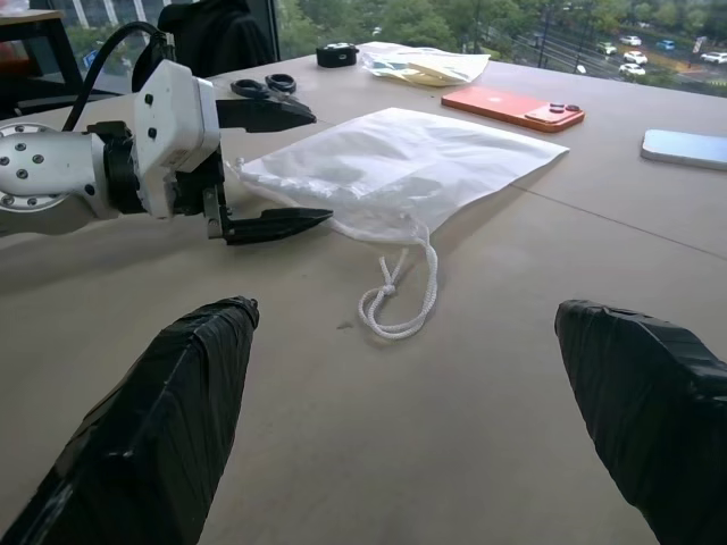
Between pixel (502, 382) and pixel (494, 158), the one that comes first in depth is pixel (502, 382).
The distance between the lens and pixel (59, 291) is 25.5 cm.
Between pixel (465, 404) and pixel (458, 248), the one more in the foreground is pixel (465, 404).
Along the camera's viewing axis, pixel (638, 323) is 7.5 cm out.
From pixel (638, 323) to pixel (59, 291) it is 28.6 cm.
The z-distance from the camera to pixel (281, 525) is 14.9 cm.
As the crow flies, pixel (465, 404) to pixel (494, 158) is 24.8 cm.
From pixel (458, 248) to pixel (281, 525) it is 18.3 cm.
